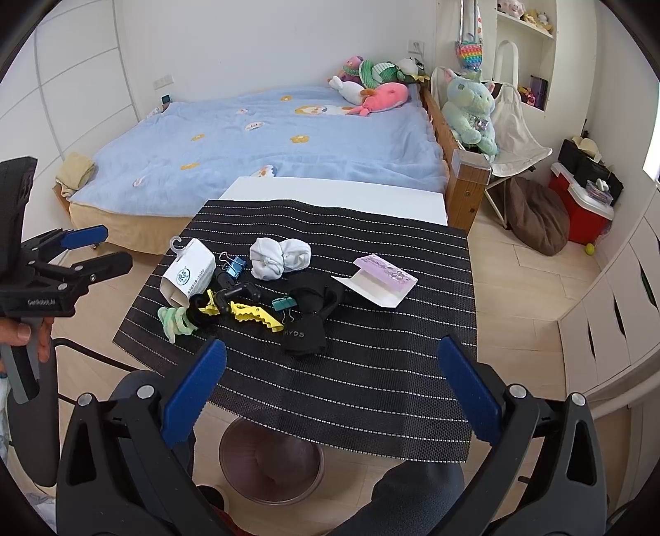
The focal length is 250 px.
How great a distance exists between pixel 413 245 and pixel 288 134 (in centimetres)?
70.1

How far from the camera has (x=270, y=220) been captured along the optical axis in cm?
35.7

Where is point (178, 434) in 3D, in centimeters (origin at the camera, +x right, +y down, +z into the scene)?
(-4.8, 5.3, 5.7)

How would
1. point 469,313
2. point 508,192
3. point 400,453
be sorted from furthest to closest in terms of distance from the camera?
point 508,192 > point 469,313 > point 400,453

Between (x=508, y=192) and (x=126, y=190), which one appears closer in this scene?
(x=126, y=190)

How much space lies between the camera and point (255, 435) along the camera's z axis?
19.41 inches

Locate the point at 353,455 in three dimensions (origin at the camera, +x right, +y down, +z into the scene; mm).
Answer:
(62, 491, 528)

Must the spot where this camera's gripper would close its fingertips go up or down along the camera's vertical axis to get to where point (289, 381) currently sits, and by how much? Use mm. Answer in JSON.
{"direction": "down", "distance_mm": 68}

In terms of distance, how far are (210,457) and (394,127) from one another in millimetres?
1231

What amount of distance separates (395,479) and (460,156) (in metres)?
0.526

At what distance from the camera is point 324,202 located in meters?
0.385

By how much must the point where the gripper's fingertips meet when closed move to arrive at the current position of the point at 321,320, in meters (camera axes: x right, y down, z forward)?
(-0.009, 0.013, 0.102)

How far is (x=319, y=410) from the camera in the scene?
0.645 ft

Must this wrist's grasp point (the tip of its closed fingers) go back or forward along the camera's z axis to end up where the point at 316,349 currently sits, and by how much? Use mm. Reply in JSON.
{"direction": "forward", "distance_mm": 89}

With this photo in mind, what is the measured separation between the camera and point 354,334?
0.243 meters

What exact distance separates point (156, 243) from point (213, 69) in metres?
1.378

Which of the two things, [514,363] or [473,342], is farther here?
[514,363]

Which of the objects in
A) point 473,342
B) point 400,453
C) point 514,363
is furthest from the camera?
point 514,363

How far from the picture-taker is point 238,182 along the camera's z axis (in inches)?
18.05

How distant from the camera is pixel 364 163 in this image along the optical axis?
1.728ft

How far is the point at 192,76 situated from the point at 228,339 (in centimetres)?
201.6

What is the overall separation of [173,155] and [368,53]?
1146 millimetres

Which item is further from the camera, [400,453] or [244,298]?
[244,298]

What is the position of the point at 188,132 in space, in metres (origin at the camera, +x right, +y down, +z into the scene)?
(-0.712, -0.677, 1.004)

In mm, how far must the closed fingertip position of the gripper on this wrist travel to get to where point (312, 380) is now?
110

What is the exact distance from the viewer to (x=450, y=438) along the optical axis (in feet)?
0.546

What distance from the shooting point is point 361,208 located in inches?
14.64
